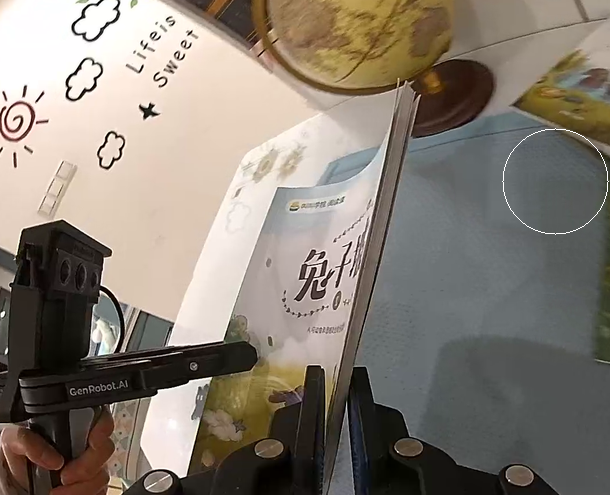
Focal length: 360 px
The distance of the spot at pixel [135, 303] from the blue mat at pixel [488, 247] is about 61.5 inches.
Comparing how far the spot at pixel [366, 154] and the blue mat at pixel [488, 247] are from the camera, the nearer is the blue mat at pixel [488, 247].
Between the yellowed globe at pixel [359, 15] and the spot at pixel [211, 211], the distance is 59.6 inches.
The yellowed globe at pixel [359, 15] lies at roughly 9.9 inches from the camera.
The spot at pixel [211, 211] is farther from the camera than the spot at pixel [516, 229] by 56.6 inches.
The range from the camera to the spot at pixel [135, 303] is 58.8 inches.
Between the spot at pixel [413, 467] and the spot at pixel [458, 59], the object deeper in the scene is the spot at pixel [458, 59].
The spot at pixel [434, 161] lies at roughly 13.9 inches from the camera.
